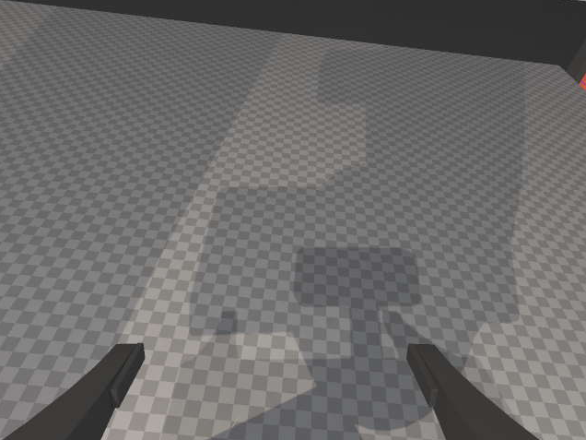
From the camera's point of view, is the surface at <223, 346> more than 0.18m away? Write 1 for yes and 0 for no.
1
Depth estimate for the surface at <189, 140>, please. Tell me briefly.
The surface at <189, 140> sits about 0.391m away.
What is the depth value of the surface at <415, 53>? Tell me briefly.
Close to 0.622m.
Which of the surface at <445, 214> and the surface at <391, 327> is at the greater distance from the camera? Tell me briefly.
The farther one is the surface at <445, 214>.
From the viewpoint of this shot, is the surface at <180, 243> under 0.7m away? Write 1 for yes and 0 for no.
1
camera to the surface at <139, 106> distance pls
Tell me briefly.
Roughly 0.429m.
